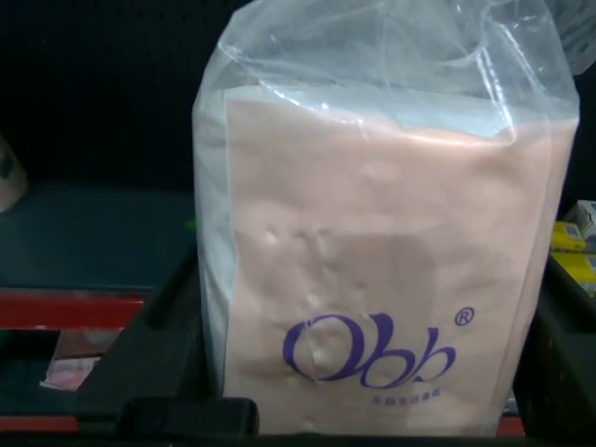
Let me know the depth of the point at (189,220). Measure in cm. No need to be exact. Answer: 46 centimeters
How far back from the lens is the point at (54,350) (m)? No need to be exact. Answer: 0.76 meters
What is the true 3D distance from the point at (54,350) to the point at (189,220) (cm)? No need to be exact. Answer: 49 centimeters
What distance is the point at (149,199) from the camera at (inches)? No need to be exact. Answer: 19 inches
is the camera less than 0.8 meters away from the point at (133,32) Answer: yes
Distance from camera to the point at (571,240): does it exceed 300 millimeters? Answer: yes
